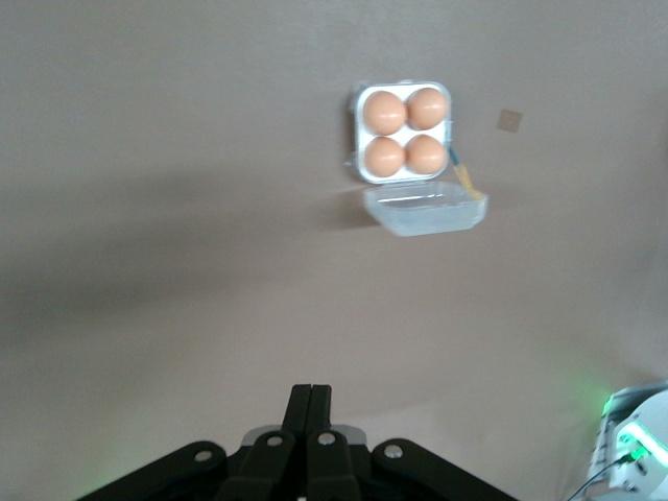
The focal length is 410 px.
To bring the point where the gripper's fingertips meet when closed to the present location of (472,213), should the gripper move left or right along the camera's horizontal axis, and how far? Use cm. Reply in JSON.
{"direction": "right", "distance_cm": 13.2}

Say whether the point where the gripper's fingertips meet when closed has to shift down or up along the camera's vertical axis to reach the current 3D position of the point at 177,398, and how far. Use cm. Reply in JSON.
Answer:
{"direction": "down", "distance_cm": 12.3}

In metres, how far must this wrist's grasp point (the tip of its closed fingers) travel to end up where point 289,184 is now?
0.326

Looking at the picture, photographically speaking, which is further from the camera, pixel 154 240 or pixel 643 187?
pixel 643 187

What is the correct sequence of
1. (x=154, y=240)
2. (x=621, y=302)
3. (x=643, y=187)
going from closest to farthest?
(x=154, y=240)
(x=643, y=187)
(x=621, y=302)

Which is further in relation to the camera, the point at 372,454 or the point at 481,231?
the point at 481,231

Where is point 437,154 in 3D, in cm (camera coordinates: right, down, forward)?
(10.5, -10.5, 42.4)

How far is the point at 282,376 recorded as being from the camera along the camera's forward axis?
0.544 metres

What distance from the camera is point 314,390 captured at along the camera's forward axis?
6.01 inches

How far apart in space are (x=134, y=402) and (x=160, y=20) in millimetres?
439

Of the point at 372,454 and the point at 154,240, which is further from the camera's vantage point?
the point at 154,240

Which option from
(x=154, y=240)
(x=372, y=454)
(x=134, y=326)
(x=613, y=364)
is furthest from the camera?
(x=613, y=364)

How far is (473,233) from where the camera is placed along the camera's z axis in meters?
0.527

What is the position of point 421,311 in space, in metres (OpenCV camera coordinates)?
(0.115, 0.077, 0.554)

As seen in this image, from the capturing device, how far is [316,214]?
0.474m

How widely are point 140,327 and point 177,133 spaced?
0.231 meters

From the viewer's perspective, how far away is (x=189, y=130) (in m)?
0.413

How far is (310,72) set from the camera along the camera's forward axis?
0.418 meters

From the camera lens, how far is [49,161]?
395mm

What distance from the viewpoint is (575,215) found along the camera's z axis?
21.62 inches

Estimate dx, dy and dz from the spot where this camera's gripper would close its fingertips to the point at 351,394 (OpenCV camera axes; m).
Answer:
(0.030, 0.137, 0.415)

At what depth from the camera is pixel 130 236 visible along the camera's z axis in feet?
1.435

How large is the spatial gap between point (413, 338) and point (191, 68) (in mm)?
428

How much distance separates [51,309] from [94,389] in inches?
4.58

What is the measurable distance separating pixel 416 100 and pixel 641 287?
0.495 m

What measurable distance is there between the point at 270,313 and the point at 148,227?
17.4cm

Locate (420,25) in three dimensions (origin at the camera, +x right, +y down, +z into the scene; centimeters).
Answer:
(8.7, -24.2, 42.3)
